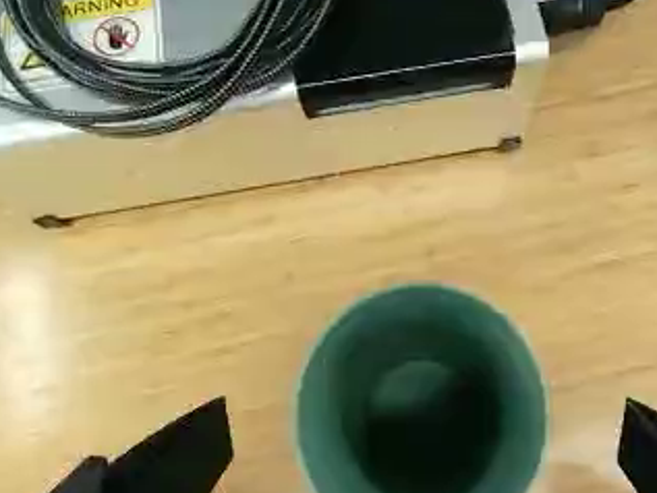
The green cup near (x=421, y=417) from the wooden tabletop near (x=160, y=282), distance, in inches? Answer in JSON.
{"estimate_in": 8.2}
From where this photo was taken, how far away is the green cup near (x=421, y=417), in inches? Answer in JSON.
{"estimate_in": 12.1}
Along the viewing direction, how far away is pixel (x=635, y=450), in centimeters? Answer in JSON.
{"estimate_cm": 14.8}
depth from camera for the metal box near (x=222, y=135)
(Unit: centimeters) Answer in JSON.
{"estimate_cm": 31.8}
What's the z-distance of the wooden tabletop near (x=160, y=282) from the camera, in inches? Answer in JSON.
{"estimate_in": 15.0}
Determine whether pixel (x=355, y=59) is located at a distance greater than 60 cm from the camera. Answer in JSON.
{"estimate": false}
